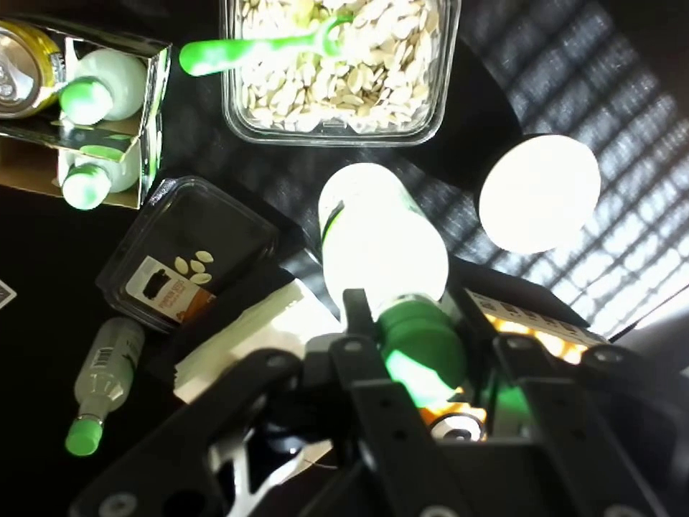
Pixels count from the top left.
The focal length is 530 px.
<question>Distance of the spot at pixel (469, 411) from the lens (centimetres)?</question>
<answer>62.7</answer>
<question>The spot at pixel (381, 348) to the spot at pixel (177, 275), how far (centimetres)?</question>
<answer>43.9</answer>
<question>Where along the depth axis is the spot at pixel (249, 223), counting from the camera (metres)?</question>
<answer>0.535</answer>
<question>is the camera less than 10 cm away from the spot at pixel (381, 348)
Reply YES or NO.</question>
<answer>NO</answer>
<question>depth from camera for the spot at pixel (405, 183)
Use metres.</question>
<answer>0.546</answer>
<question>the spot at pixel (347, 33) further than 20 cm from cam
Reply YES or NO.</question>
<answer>YES</answer>
